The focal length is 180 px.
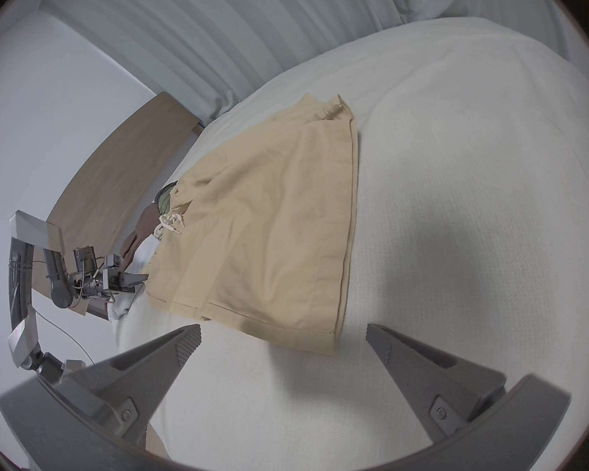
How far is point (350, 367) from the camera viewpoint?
91 mm

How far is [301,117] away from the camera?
0.880 ft

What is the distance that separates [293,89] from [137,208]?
1009 mm

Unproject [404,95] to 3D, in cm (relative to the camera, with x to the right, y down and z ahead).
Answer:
(14.4, -17.9, 17.6)

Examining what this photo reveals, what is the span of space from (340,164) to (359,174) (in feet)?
0.065

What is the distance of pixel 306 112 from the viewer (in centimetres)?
27.6

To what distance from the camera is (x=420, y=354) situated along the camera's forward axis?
51mm

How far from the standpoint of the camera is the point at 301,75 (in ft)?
1.811

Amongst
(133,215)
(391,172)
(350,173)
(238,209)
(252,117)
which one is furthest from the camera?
(133,215)

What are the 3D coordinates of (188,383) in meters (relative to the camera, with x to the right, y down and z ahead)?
(-0.117, 0.167, 0.145)

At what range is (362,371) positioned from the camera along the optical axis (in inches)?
3.40

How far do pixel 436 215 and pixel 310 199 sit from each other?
0.102m

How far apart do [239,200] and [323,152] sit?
135 mm

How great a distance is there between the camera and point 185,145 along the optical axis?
108.9 centimetres

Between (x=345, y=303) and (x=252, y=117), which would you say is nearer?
(x=345, y=303)

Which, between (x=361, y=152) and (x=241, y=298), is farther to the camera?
(x=361, y=152)

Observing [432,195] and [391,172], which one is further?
[391,172]

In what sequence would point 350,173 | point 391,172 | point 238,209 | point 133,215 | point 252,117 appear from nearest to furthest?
point 391,172 → point 350,173 → point 238,209 → point 252,117 → point 133,215

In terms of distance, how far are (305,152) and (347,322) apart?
155mm

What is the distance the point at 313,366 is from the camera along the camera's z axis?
0.102 m

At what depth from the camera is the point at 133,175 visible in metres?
0.785

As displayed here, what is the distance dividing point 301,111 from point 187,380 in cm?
44.4

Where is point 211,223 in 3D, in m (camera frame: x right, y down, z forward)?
(-0.130, -0.019, 0.265)
